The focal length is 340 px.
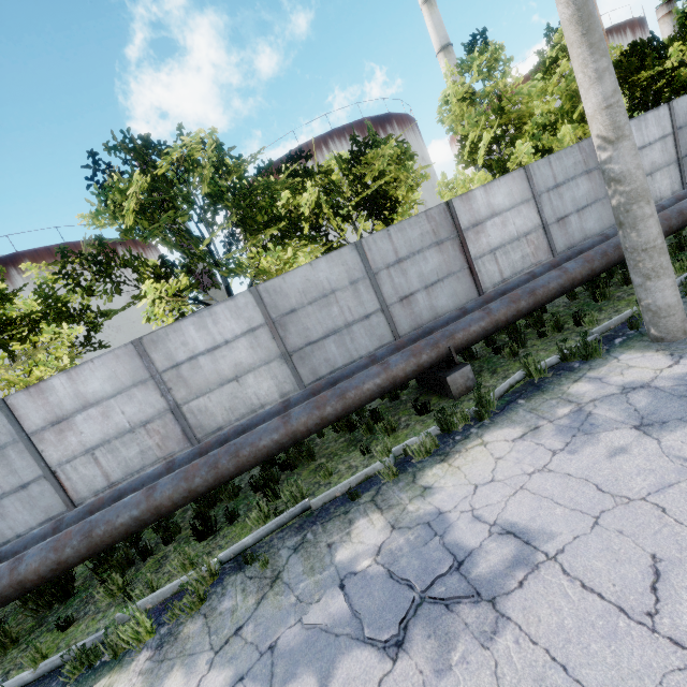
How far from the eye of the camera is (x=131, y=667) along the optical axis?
3.99m

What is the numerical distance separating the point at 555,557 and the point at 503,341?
6.00 meters

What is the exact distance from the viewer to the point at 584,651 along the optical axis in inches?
93.9

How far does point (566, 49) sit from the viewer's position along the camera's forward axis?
59.8 feet

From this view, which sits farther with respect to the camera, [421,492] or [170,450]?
[170,450]

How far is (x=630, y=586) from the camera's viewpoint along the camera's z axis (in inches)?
103

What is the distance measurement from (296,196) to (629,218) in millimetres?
8306

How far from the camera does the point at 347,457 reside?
6.39 metres

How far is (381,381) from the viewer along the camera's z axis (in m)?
6.21

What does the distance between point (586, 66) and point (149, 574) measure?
9464 millimetres

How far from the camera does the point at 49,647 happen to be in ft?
16.3

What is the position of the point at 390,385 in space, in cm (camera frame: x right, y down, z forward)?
(85, 77, 627)

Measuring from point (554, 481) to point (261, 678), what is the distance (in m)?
3.56

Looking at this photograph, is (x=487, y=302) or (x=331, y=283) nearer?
(x=487, y=302)

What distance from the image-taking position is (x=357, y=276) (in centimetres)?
898

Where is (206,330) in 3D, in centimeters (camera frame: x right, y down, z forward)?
(-329, -32, 826)

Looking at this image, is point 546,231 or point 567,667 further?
point 546,231

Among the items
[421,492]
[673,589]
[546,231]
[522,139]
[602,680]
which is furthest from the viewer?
[522,139]

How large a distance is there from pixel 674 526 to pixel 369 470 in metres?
3.51

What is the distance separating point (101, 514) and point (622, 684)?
21.1ft

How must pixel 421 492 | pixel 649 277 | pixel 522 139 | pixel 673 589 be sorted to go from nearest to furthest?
pixel 673 589 → pixel 421 492 → pixel 649 277 → pixel 522 139

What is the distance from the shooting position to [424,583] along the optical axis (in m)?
3.33

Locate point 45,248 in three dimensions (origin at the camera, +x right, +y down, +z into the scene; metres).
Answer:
(-54.20, -17.29, 62.50)
